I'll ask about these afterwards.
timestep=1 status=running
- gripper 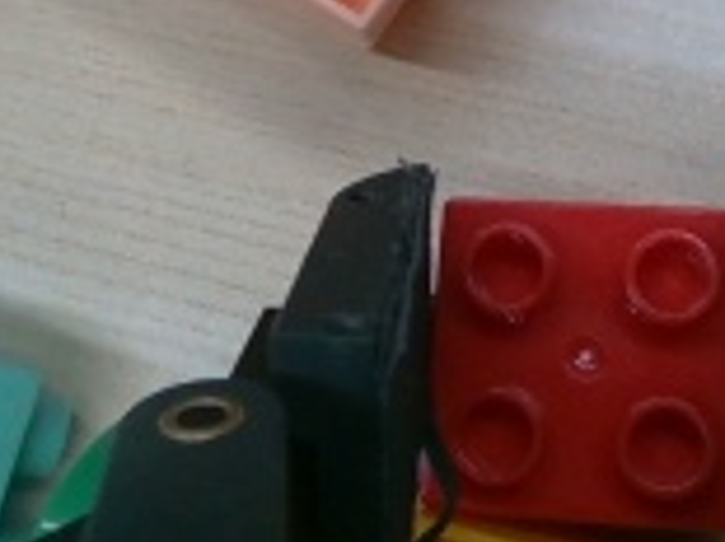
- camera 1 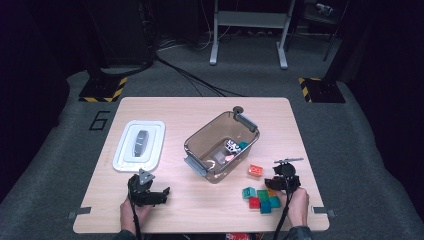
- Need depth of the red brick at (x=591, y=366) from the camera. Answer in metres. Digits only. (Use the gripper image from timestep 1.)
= 0.091
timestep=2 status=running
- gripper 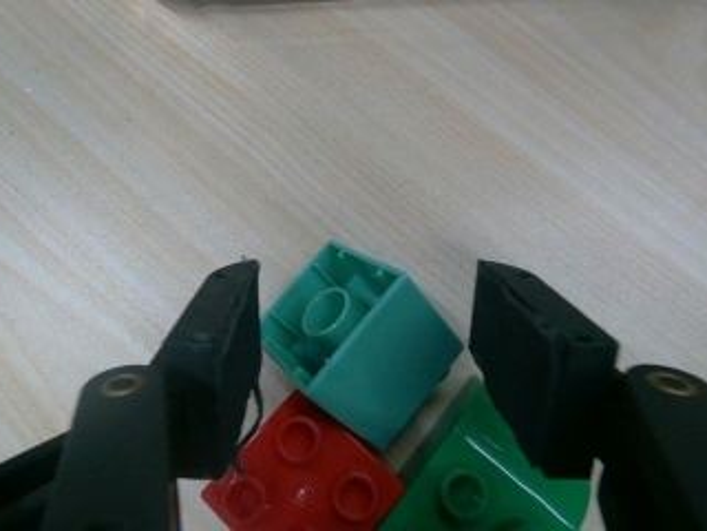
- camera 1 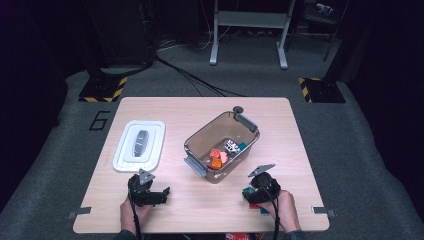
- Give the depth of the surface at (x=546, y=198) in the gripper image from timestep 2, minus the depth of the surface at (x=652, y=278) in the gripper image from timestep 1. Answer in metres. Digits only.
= 0.047
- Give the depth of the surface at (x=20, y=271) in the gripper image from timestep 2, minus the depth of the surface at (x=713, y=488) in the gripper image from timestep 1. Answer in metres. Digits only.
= 0.042
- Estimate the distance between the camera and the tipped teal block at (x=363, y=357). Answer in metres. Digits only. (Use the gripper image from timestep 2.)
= 0.098
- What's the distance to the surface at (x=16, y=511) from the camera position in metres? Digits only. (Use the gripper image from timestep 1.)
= 0.125
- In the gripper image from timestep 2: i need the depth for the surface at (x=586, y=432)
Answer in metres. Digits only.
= 0.071
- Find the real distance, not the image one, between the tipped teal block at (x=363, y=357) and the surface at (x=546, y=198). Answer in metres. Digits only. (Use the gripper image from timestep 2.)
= 0.075
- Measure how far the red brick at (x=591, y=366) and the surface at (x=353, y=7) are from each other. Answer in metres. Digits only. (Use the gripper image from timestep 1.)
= 0.050
